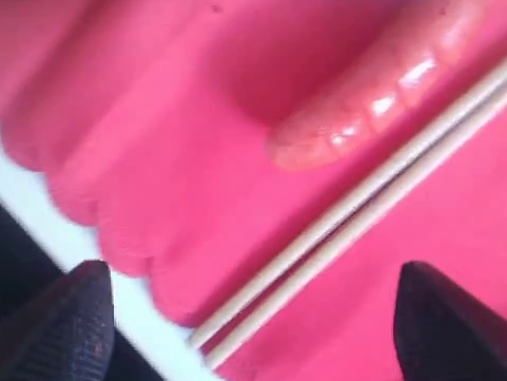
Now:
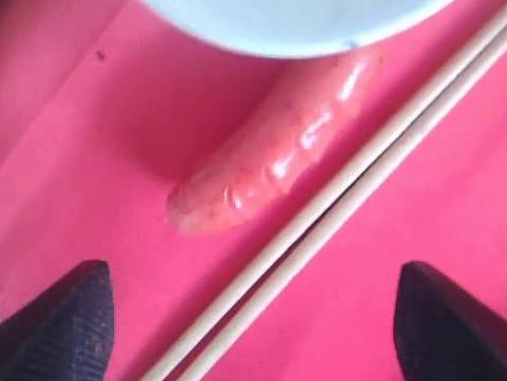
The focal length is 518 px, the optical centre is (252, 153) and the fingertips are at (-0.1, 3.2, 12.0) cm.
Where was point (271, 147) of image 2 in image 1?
[372, 88]
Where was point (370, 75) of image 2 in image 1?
[473, 27]
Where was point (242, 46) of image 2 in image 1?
out of view
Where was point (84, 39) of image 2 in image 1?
out of view
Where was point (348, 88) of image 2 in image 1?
[451, 37]
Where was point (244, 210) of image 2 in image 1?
[340, 147]
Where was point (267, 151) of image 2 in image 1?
[367, 92]
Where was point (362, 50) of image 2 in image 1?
out of view
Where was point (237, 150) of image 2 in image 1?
[338, 90]
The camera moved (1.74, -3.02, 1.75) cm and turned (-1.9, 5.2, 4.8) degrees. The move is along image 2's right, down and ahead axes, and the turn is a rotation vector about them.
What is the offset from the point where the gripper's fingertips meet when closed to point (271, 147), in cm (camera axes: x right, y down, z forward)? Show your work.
In image 1: (372, 88)
Lens distortion: small
Corrected for the turn = (372, 88) rotated by (1.9, -5.2, -4.8) degrees = (317, 64)
Parallax in y = 64 − 147 = -83 px
Pixels from centre = 64 − 153 = -89 px
Depth = (focal length × move down − pixels from centre × move ahead) ÷ parallax = (518 × (-3.02) − (-89) × 1.75) ÷ (-83) = (-1564.36 − (-155.75)) ÷ (-83) = -1408.61 ÷ (-83) = 17.0 cm
Right of the camera = (x − centre x) × depth ÷ focal length = (271 − 252) × 17.0 ÷ 518 = 0.6 cm
Down from the camera = (y − centre y) × depth ÷ focal length = (147 − 153) × 17.0 ÷ 518 = -0.2 cm
From the fingertips = (right, down, depth) − fingertips = (0.6, -0.2, 17.0) − (-0.1, 3.2, 12.0) = (0.7, -3.4, 5.0) cm
Between the fingers? no
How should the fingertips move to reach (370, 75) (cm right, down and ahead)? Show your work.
In image 1: (473, 27)
Lens distortion: small
Corrected for the turn = (473, 27) rotated by (1.9, -5.2, -4.8) degrees = (410, -3)
Parallax in y = -3 − 75 = -78 px
Pixels from centre = -3 − 153 = -156 px
Depth = (focal length × move down − pixels from centre × move ahead) ÷ parallax = (518 × (-3.02) − (-156) × 1.75) ÷ (-78) = (-1564.36 − (-273)) ÷ (-78) = -1291.36 ÷ (-78) = 16.6 cm
Right of the camera = (x − centre x) × depth ÷ focal length = (370 − 252) × 16.6 ÷ 518 = 3.8 cm
Down from the camera = (y − centre y) × depth ÷ focal length = (75 − 153) × 16.6 ÷ 518 = -2.5 cm
From the fingertips = (right, down, depth) − fingertips = (3.8, -2.5, 16.6) − (-0.1, 3.2, 12.0) = (3.9, -5.7, 4.6) cm
Between the fingers? no
